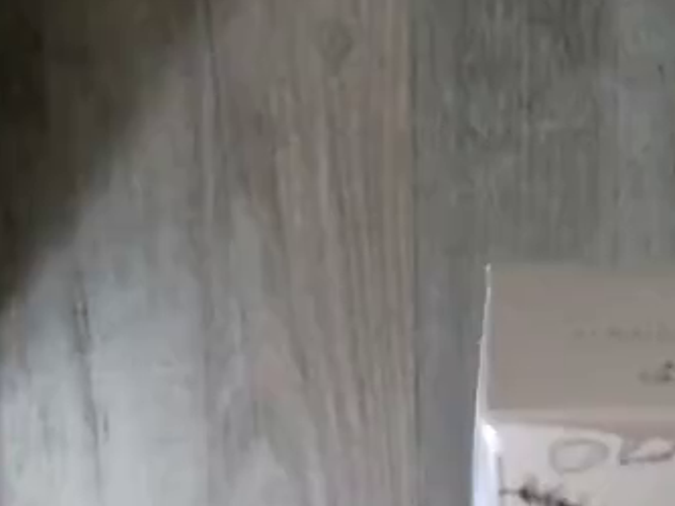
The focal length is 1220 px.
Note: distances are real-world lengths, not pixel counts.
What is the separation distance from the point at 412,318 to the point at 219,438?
0.348ft

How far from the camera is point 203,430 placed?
0.575 m

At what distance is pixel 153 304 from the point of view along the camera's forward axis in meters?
0.567

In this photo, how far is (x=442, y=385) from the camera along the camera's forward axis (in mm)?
554

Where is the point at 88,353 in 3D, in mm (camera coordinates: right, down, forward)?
(-113, 45, 576)

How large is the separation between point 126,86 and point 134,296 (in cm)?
9.5

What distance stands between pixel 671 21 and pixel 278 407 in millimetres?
247

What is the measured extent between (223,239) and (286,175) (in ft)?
0.136

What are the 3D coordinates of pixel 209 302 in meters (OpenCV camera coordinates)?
(-0.057, 0.022, 0.562)

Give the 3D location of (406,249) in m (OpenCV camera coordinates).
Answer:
(0.031, -0.001, 0.544)

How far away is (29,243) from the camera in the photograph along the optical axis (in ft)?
1.872

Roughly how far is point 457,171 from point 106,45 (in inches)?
6.46

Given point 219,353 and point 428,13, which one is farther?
point 219,353

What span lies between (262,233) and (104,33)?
0.112 meters

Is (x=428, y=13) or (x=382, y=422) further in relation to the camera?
(x=382, y=422)

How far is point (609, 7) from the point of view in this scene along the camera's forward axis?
510 millimetres

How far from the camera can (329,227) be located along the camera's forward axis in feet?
1.796

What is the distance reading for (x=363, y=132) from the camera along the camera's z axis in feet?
1.760

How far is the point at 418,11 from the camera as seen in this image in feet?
1.715

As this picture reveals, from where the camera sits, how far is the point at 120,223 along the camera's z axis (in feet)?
1.843
